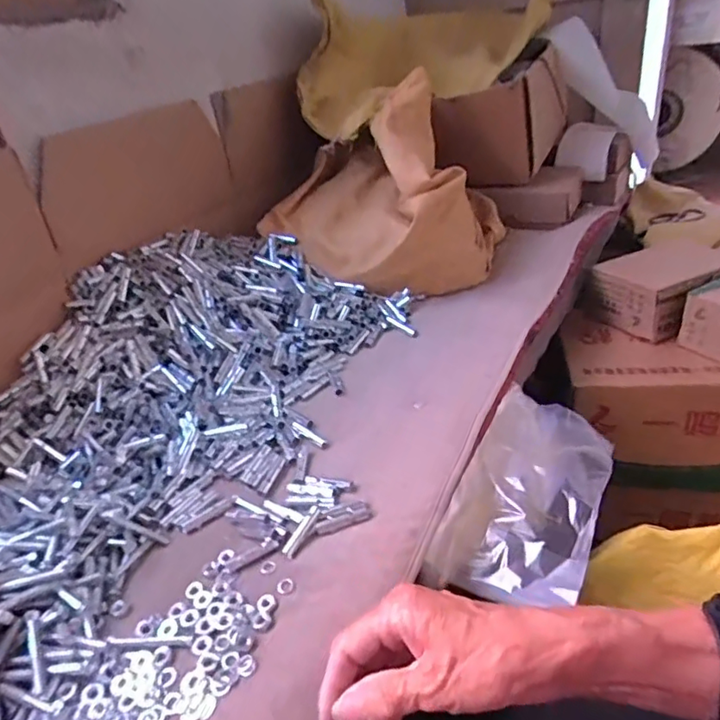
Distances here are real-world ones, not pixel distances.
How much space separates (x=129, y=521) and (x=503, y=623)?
32.2 cm

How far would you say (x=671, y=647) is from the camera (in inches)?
10.19

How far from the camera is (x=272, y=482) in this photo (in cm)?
49.8

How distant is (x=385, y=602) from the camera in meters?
0.30

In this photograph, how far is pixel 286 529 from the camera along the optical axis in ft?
1.48

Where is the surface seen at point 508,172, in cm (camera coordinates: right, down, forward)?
(23.6, -29.9, 86.5)

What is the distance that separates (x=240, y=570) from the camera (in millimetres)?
427

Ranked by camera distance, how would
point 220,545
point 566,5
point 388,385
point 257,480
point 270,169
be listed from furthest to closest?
point 566,5, point 270,169, point 388,385, point 257,480, point 220,545

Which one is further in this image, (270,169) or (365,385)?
(270,169)

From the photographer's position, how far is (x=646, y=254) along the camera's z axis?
82.0cm

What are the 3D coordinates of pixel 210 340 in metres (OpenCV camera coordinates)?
(-0.175, -0.023, 0.636)

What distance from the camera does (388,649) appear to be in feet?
0.97

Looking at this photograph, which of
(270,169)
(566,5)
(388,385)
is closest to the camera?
(388,385)

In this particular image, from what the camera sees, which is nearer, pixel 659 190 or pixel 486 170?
pixel 486 170

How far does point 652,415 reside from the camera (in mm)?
681

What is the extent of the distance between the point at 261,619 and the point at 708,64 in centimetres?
198.7

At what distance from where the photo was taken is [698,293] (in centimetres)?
68.0

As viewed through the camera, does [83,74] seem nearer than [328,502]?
No

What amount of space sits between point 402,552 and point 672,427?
1.468 ft

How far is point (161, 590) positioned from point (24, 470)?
0.745 ft

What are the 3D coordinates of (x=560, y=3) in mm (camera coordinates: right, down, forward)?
(370, -656, 1000)

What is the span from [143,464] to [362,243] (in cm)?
39.4

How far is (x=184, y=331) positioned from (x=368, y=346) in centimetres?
22.2
